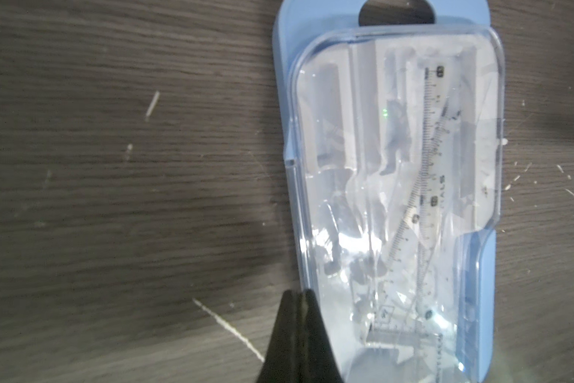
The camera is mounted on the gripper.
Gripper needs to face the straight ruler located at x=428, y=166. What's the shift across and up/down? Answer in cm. right: 5.7 / up: 4.1
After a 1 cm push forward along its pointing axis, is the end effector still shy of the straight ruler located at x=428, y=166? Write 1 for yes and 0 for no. 1
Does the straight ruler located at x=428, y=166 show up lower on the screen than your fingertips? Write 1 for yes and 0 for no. 0
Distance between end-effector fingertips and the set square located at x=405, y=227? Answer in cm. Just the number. 5.5
